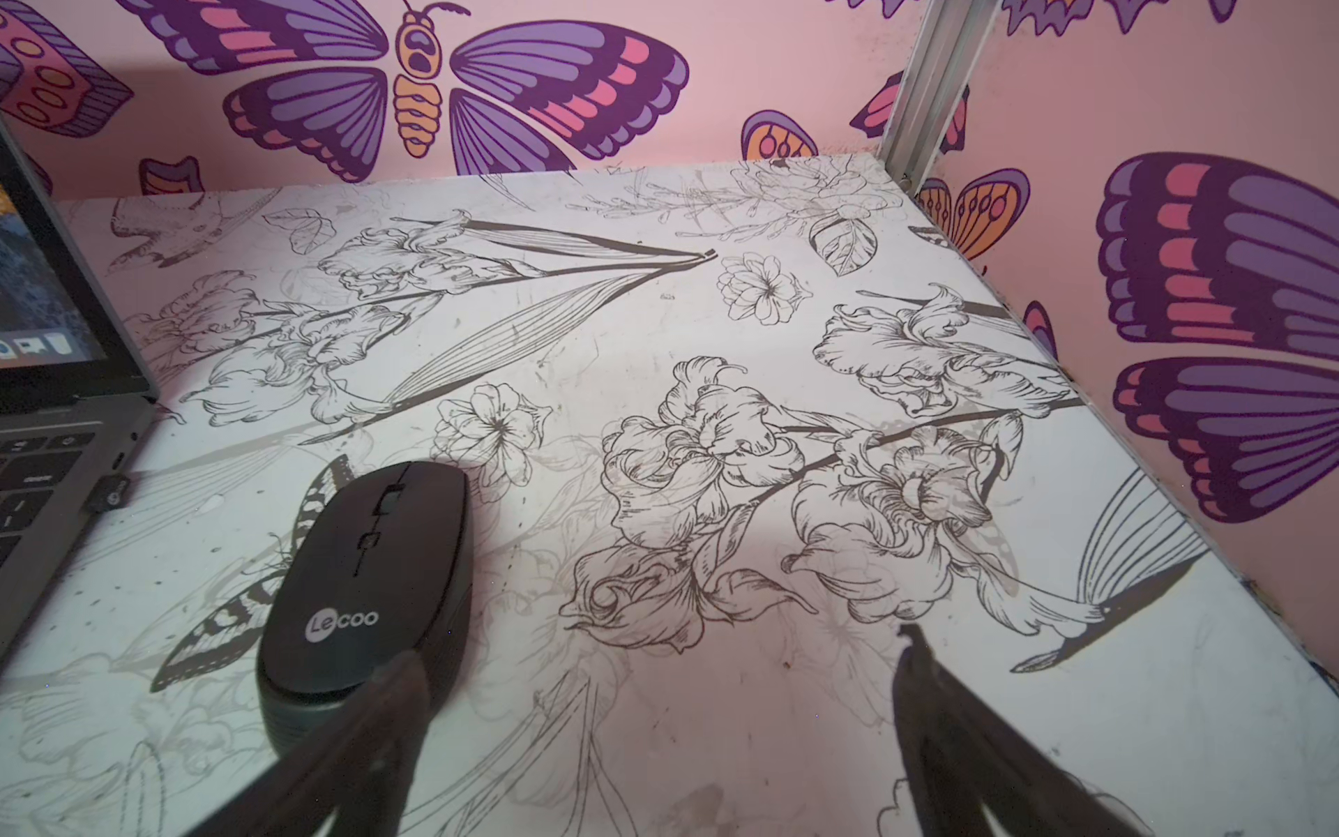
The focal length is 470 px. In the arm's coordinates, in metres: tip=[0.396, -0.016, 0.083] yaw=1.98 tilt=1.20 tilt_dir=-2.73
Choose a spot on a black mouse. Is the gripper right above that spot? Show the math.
Black mouse: at (367, 580)
Going straight down, the gripper lands at: (660, 746)
Gap right in the picture: about -0.096 m
Gap up in the picture: about 0.036 m
Picture right, in the arm's axes = (cos(yaw), sin(yaw)) = (cos(1.98), sin(1.98)) = (-0.398, 0.917)
Picture up, in the arm's axes = (-sin(yaw), cos(yaw)) = (-0.917, -0.398)
Move = gap right * picture right + gap up * picture up = -0.096 * (-0.398, 0.917) + 0.036 * (-0.917, -0.398) = (0.005, -0.102) m
New position = tip + move = (0.396, -0.016) + (0.005, -0.102) = (0.401, -0.118) m
Distance to move = sqrt(0.005^2 + (-0.102)^2) = 0.102 m
Lined up (within 0.02 m)? 0.102 >= 0.02, so no
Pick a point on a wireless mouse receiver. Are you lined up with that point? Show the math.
Wireless mouse receiver: at (109, 493)
Going straight down, the gripper lands at: (660, 746)
Gap right in the picture: about -0.229 m
Gap up in the picture: about 0.076 m
Picture right, in the arm's axes = (cos(yaw), sin(yaw)) = (cos(1.98), sin(1.98)) = (-0.398, 0.917)
Picture up, in the arm's axes = (-sin(yaw), cos(yaw)) = (-0.917, -0.398)
Move = gap right * picture right + gap up * picture up = -0.229 * (-0.398, 0.917) + 0.076 * (-0.917, -0.398) = (0.021, -0.240) m
New position = tip + move = (0.396, -0.016) + (0.021, -0.240) = (0.417, -0.256) m
Distance to move = sqrt(0.021^2 + (-0.240)^2) = 0.241 m
Lined up (within 0.02 m)? 0.241 >= 0.02, so no
